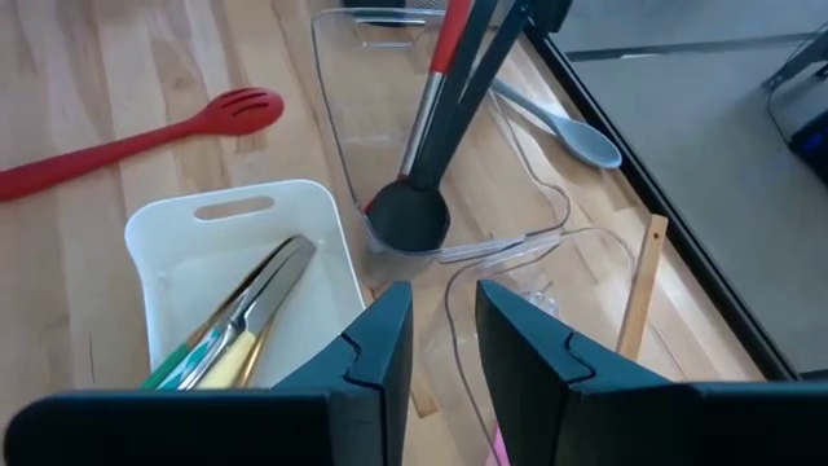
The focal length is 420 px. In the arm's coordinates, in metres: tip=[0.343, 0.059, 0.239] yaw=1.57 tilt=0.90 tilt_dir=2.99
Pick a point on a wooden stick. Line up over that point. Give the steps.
Wooden stick: at (642, 291)
Spot straight below the gripper: (367, 415)
Offset right in the picture ≈ 0.202 m
Offset up in the picture ≈ 0.083 m
Picture right, in the arm's axes = (cos(yaw), sin(yaw)) = (cos(1.57), sin(1.57)) = (0.001, 1.000)
Picture up, in the arm's axes = (-sin(yaw), cos(yaw)) = (-1.000, 0.001)
Move = offset right * picture right + offset up * picture up = 0.202 * (0.001, 1.000) + 0.083 * (-1.000, 0.001) = (-0.083, 0.202) m
Target = tip + move = (0.343, 0.059) + (-0.083, 0.202) = (0.260, 0.261) m
Length of the move = sqrt((-0.083)^2 + 0.202^2) = 0.218 m
Already lined up (within 0.02 m)? 0.218 >= 0.02, so no
